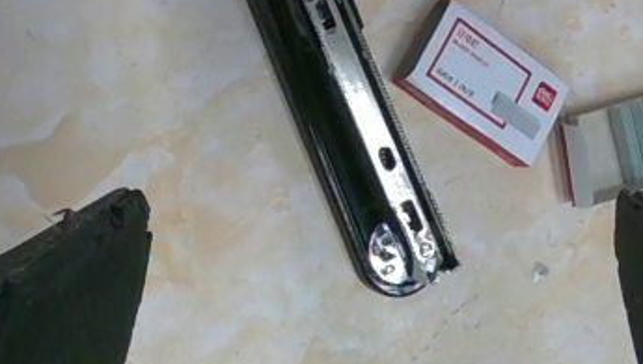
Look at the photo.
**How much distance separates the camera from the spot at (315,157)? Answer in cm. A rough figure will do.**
approx. 30 cm

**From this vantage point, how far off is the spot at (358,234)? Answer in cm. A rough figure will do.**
approx. 31 cm

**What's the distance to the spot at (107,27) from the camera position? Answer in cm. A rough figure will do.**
approx. 28 cm

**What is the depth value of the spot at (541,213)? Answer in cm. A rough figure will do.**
approx. 35 cm

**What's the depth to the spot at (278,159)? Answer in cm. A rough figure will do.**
approx. 30 cm

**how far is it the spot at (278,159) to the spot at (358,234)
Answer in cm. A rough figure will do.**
approx. 4 cm

